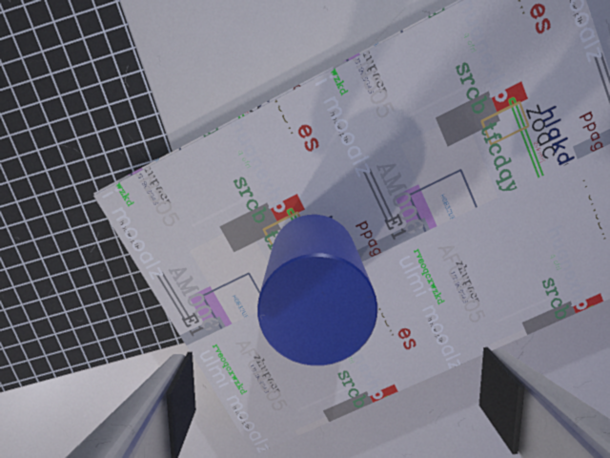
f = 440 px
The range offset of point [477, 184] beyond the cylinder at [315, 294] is 54 mm.
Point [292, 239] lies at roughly 151 mm from the camera.
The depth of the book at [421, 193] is 184 mm.
